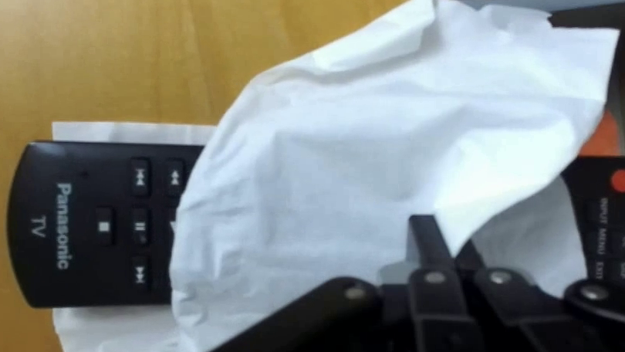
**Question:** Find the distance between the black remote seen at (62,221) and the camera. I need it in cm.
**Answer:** Roughly 17.0 cm from the viewpoint.

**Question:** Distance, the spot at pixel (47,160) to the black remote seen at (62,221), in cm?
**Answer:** Estimated: 1.9 cm.

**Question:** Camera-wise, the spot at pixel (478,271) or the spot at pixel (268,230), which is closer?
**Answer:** The closer one is the spot at pixel (478,271).

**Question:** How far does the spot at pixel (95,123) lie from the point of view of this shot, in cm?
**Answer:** It's about 18.9 cm away.

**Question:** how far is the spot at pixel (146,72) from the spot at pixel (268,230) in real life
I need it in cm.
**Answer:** Approximately 7.1 cm.

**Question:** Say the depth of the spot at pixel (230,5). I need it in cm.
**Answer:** About 19.7 cm.

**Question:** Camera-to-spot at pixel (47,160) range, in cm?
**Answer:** Depth: 17.1 cm.

